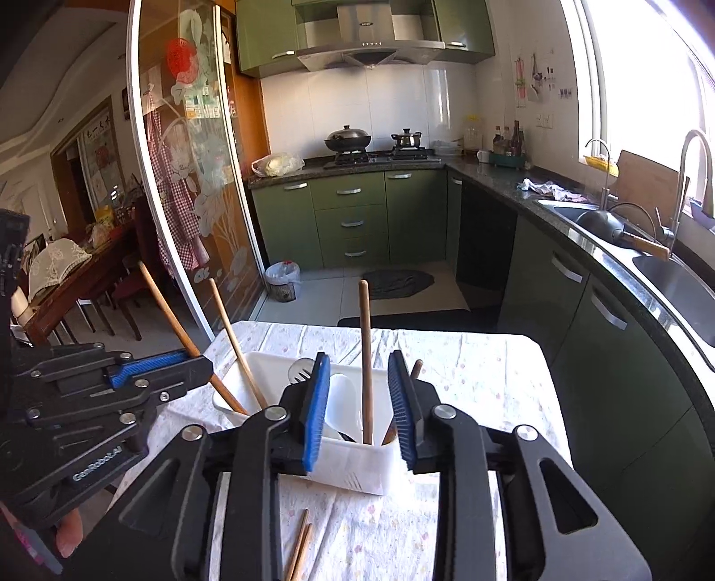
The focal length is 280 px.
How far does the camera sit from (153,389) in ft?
0.322

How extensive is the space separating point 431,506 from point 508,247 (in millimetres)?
932

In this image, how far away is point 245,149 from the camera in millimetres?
1584

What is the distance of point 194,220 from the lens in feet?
3.599

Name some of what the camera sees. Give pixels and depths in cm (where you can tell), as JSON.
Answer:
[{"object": "glass sliding door", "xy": [187, 178]}, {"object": "white spoon", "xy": [344, 402], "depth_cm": 19.5}, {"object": "white utensil basket", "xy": [357, 465], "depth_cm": 17.0}]

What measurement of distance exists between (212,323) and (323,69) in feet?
6.393

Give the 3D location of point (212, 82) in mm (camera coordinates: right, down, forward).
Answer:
(-813, -1215, 1052)

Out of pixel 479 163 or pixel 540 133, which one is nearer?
pixel 540 133

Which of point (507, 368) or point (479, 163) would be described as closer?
point (507, 368)

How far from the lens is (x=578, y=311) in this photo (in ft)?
1.678

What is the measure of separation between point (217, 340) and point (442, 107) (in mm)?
2228

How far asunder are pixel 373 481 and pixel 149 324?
230.0 cm

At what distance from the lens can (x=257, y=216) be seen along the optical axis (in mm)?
1742

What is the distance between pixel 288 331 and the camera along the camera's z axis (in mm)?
486

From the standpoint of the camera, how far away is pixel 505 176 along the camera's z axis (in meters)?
1.138

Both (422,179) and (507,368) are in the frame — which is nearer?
(507,368)

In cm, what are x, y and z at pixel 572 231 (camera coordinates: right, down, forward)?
(57.6, -16.8, 54.5)

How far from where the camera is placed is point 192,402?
0.358 m
